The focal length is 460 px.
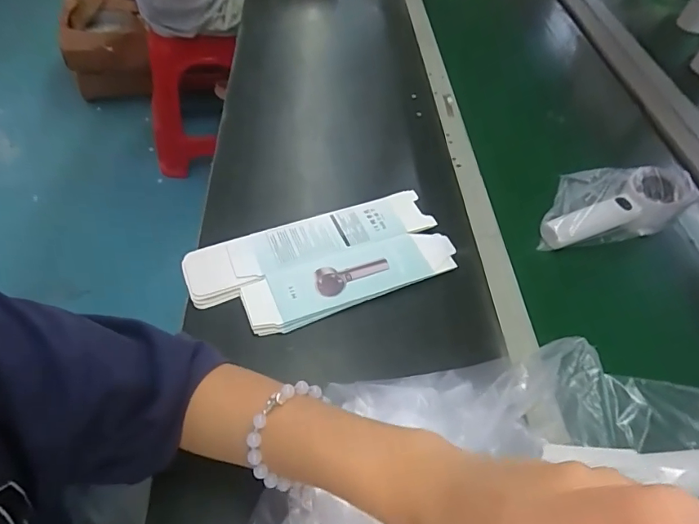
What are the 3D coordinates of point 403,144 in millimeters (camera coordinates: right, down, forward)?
(74, -160, 636)

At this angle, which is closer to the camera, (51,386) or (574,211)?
(51,386)

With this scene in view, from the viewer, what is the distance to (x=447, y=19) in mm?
960

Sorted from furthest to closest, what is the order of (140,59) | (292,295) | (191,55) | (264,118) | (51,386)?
(140,59) → (191,55) → (264,118) → (292,295) → (51,386)

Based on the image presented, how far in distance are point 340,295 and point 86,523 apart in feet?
1.113

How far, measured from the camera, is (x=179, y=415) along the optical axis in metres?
0.303

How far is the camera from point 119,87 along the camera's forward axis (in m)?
1.462

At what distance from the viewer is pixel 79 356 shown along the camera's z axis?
0.253 m

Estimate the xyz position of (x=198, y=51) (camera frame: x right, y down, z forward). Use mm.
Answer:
(-398, -554, 1194)

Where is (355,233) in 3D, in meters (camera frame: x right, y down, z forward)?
(0.006, -0.031, 0.500)

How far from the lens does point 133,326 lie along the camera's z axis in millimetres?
310

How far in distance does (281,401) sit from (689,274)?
0.519 m

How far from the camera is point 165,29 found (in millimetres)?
1135

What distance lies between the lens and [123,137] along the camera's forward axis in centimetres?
148.1

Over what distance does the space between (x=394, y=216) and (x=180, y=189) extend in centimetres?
108.4

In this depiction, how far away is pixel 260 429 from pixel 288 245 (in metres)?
0.249

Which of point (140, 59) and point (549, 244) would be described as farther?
point (140, 59)

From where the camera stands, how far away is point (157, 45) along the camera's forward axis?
125.7 cm

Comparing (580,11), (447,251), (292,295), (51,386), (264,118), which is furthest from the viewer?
(580,11)

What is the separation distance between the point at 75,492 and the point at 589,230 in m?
0.607

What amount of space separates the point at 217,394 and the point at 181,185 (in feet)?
4.063

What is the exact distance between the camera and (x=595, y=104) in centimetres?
116.8

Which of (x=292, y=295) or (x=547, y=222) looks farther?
(x=547, y=222)
